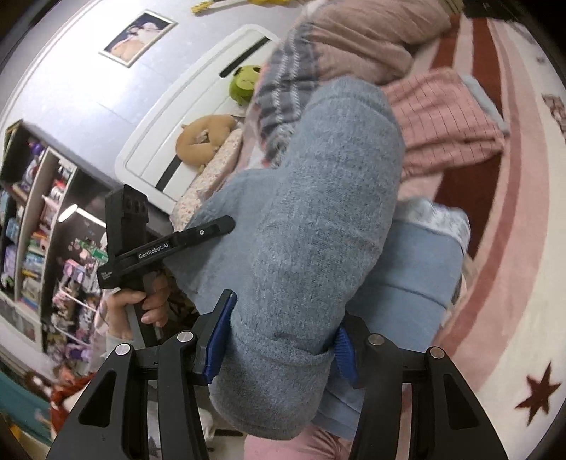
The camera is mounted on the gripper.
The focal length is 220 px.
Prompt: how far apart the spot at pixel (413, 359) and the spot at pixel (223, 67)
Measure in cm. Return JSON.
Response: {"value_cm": 158.5}

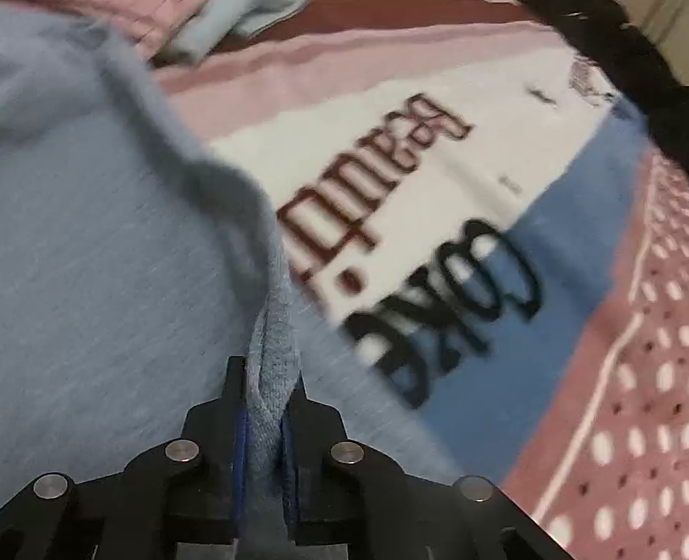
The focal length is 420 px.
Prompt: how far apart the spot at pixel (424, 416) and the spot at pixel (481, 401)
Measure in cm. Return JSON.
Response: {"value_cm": 3.3}

